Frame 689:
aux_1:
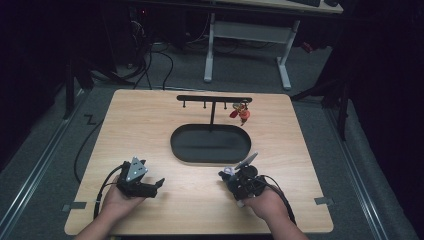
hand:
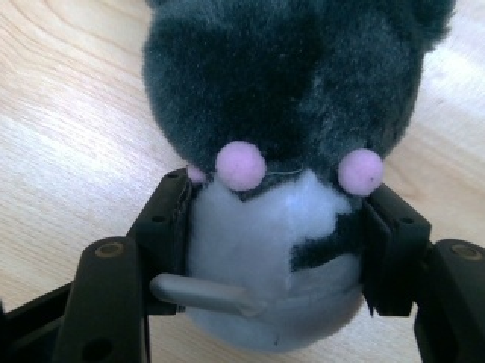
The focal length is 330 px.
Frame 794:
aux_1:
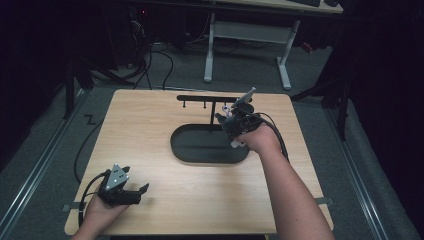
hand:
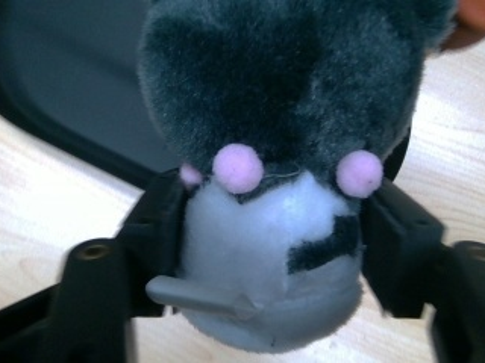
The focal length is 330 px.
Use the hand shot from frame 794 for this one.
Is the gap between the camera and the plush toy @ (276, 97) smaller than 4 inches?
yes
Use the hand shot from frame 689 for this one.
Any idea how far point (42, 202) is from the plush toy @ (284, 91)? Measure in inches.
4.4 inches
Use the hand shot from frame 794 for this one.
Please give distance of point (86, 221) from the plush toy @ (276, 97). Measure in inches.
8.2 inches
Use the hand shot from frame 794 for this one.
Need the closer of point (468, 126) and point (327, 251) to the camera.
point (327, 251)
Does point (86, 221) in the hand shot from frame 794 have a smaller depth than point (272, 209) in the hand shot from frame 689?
no
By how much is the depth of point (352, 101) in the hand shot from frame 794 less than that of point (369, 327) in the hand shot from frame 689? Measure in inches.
2.4 inches
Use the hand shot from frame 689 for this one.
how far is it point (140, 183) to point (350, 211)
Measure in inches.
3.2 inches
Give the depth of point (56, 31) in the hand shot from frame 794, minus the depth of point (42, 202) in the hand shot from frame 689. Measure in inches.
3.8 inches
